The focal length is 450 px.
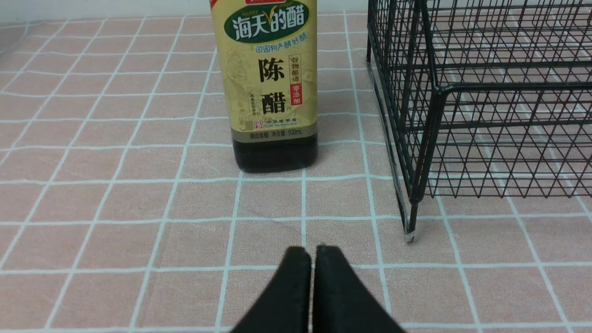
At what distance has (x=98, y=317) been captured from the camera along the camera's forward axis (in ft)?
0.88

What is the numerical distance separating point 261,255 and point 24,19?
0.49 meters

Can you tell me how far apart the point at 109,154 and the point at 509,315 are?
0.32 meters

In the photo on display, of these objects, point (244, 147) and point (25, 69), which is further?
point (25, 69)

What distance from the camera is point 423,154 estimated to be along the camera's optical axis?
0.820ft

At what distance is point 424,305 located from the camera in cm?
26.6

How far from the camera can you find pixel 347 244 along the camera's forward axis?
0.30m

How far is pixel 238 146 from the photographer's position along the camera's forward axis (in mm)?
336

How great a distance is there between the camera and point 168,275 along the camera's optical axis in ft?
0.94

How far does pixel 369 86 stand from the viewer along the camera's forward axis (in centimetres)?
44.5

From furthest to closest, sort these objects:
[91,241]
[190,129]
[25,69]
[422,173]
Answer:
[25,69], [190,129], [91,241], [422,173]

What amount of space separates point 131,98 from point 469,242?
0.33 meters

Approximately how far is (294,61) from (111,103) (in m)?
0.23

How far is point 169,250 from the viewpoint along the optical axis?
0.30 metres

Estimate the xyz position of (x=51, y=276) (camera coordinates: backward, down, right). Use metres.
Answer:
(-0.290, 0.069, -0.154)

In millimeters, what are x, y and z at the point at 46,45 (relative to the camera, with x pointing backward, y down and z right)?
(-527, -139, -286)

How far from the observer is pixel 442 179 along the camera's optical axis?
0.34 meters

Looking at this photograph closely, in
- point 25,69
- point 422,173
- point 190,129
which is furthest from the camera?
point 25,69

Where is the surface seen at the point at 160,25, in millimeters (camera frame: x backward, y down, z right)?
(-560, -173, -166)

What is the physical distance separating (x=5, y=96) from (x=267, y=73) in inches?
12.04

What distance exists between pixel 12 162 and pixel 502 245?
37.8cm

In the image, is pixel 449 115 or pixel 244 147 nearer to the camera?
pixel 244 147

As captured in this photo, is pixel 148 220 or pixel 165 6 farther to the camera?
pixel 165 6
